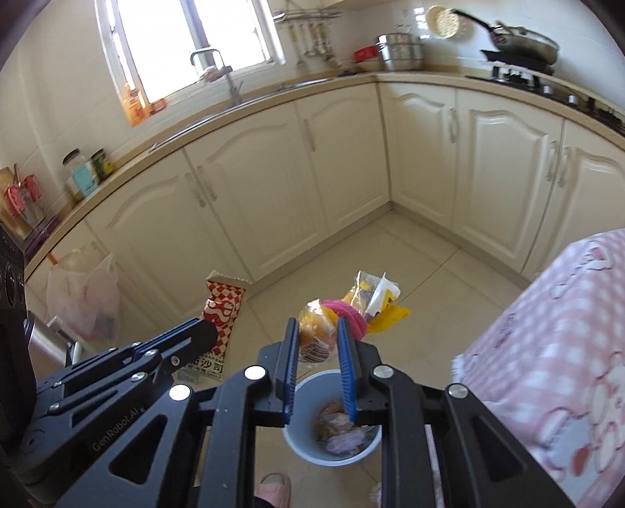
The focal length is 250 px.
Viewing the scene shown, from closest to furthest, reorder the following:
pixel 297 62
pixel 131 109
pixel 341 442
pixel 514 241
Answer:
pixel 341 442
pixel 514 241
pixel 131 109
pixel 297 62

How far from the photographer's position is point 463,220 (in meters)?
0.96

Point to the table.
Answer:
(562, 340)

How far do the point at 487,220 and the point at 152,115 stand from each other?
1.67 m

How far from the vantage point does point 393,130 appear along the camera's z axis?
102.5cm

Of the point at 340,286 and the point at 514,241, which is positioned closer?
the point at 514,241

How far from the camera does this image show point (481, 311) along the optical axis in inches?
31.53

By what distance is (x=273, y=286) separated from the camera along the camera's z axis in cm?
117.5

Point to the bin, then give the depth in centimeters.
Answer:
(332, 430), 58.0 centimeters

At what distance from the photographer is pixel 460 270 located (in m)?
0.97

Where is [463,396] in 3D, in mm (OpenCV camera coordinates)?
(49, 46, 59)

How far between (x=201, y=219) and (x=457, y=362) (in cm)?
88.6

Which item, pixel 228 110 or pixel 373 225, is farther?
pixel 373 225

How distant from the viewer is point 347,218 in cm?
123.8

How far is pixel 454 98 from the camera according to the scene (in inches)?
25.68

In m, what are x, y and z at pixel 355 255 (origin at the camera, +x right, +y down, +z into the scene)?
(0.211, 0.007, 1.198)

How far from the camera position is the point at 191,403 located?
6.1cm

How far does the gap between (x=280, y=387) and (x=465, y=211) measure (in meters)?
1.10

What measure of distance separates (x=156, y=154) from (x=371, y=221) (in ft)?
3.63
